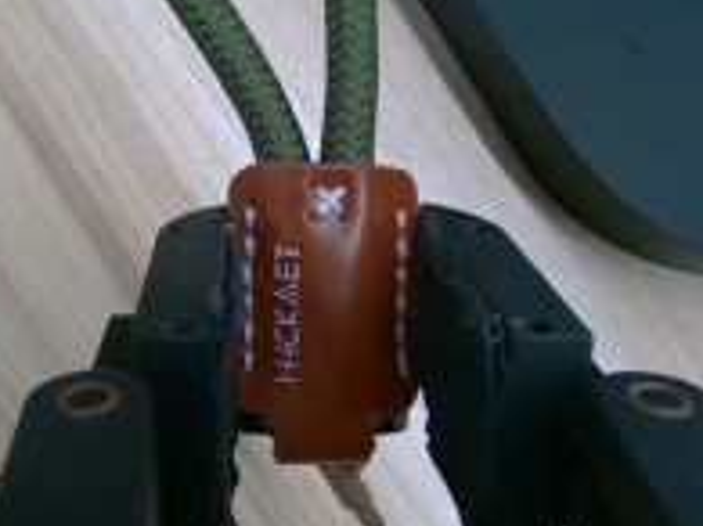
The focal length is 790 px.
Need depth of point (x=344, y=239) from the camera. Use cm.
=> The depth of point (x=344, y=239) is 9.5 cm.
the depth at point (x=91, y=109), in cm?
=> Relative to the camera, point (x=91, y=109) sits at a depth of 22.6 cm.
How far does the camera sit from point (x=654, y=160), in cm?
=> From where the picture was taken, point (x=654, y=160) is about 25.0 cm away.
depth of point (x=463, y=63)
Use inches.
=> Point (x=463, y=63) sits 9.6 in from the camera.
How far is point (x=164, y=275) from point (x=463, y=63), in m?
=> Taking depth into account, point (x=164, y=275) and point (x=463, y=63) are 0.179 m apart.
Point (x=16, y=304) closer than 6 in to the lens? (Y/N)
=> N
